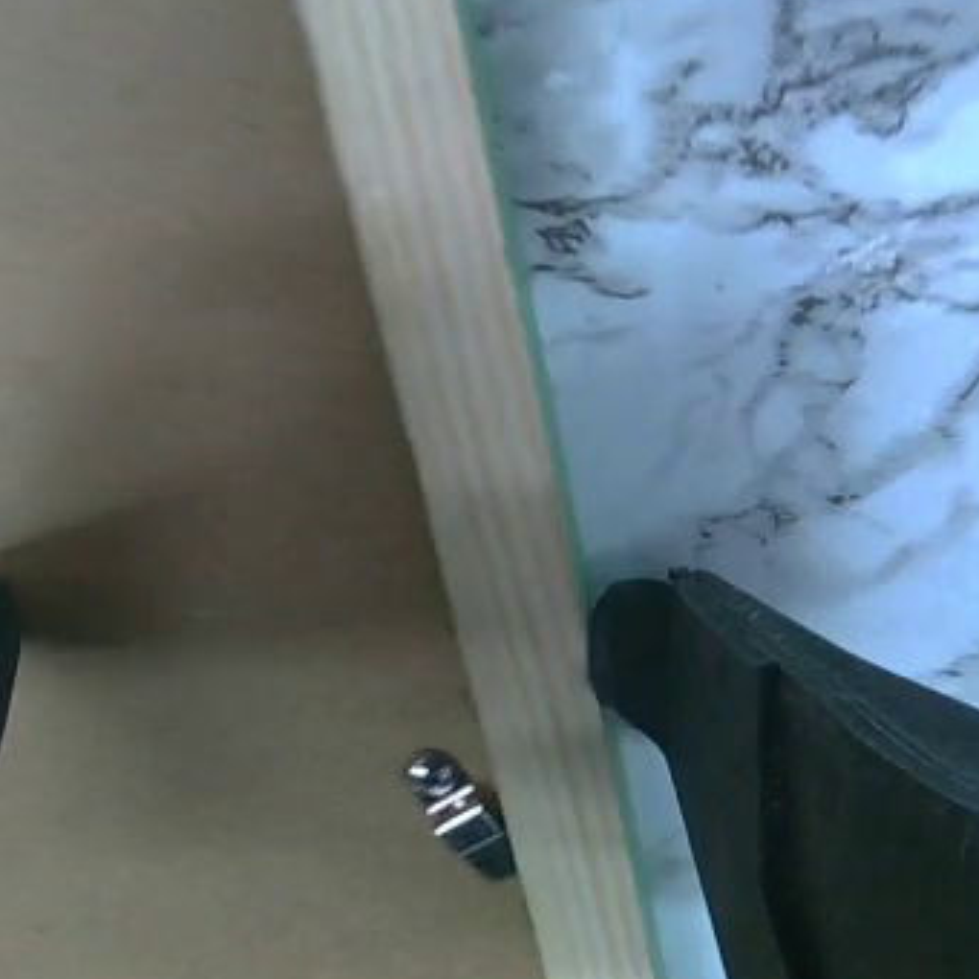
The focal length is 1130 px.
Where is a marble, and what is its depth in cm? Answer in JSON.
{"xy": [879, 59], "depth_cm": 12.3}
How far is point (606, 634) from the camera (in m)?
0.147
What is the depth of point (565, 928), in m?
0.164
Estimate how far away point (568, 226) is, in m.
0.135
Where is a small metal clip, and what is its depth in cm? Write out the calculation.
Location: (465, 813)
Edge pixels: (407, 761), (515, 861)
Span in the image = sqrt((515 - 407)**2 + (861 - 761)**2) = 147 px
Actual span ~ 2.2 cm
Depth = focal length * actual span / span in the image = 1130 * 2.2 / 147 = 16.9 cm
